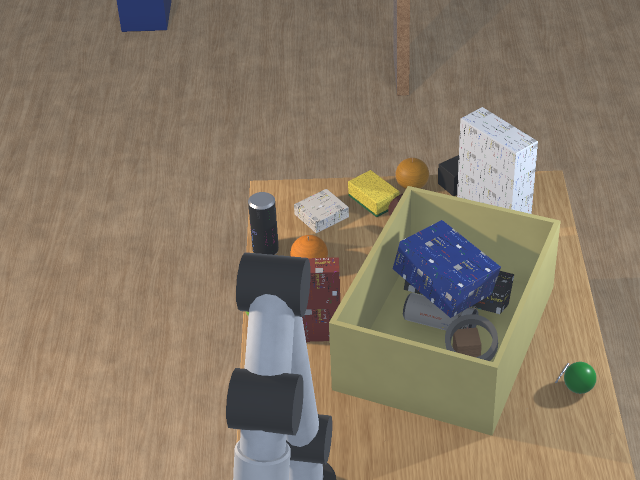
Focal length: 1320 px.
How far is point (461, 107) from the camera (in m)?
4.243
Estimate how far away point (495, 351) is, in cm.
236.9
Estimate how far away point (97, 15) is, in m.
4.753
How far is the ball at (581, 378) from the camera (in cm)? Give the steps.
Actual span ≈ 5.5 cm
Edge pixels: (564, 378), (596, 378)
Span in pixels = 596 - 564 = 32 px
Depth = focal length · actual span / span in pixels = 1320 · 5.5 / 32 = 226.9 cm
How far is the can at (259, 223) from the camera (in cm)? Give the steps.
Actual span ≈ 5.1 cm
Edge pixels: (250, 224), (276, 222)
Span in pixels = √((276 - 250)² + (224 - 222)²) = 26 px
Depth = focal length · actual span / span in pixels = 1320 · 5.1 / 26 = 258.9 cm
